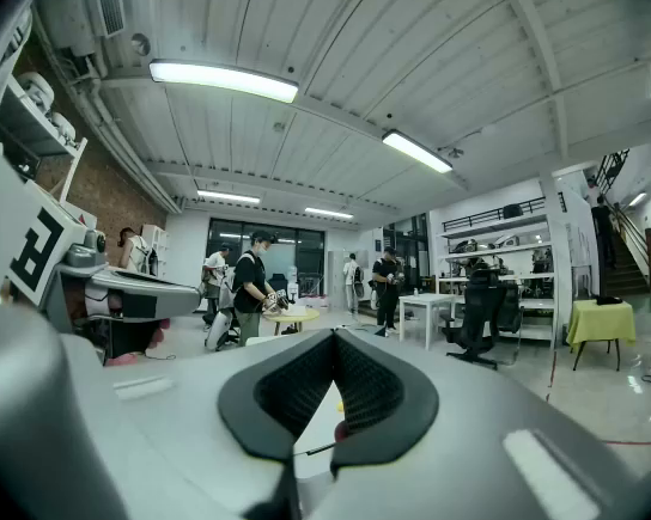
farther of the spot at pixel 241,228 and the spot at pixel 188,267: the spot at pixel 241,228
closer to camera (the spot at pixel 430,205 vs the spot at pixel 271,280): the spot at pixel 430,205
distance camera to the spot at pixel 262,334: 2.95 m
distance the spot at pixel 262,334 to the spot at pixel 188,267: 2.80 m
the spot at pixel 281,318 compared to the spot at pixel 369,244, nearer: the spot at pixel 281,318
